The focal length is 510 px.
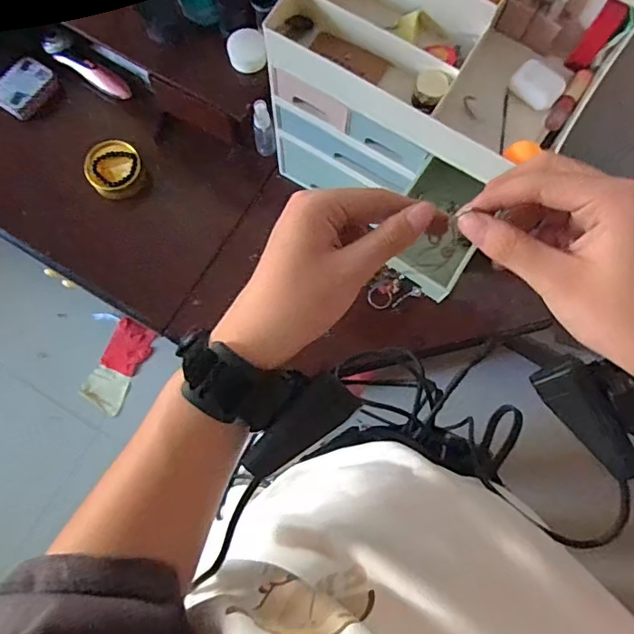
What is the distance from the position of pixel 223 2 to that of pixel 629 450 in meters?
0.720

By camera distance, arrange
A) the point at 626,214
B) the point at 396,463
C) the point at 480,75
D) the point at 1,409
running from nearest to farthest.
the point at 626,214
the point at 396,463
the point at 480,75
the point at 1,409

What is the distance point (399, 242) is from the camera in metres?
0.283

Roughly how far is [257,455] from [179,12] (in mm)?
682

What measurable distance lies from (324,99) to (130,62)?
1.165ft

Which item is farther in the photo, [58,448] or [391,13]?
[58,448]

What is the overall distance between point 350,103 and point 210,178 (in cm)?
36.6

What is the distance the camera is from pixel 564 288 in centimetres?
25.7

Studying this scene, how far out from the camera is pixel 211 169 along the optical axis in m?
0.841

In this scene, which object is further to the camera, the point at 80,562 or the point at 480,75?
the point at 480,75

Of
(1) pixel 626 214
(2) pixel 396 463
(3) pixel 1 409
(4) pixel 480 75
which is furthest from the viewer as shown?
(3) pixel 1 409

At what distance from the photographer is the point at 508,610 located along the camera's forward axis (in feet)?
0.801

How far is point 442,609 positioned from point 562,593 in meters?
0.071

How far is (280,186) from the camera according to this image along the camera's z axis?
832 millimetres

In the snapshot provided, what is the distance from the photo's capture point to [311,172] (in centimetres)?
73.4

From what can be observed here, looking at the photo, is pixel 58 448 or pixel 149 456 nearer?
pixel 149 456

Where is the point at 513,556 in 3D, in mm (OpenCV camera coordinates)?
(112, 136, 291)

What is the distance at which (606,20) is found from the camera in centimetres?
50.4

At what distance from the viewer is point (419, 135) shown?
0.529m

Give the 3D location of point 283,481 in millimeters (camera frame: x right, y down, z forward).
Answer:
(-32, 156, 484)

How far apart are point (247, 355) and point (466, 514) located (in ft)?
0.601

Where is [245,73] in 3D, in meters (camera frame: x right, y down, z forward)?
(-0.102, -0.349, 0.732)

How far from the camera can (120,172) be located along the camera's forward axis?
760 millimetres
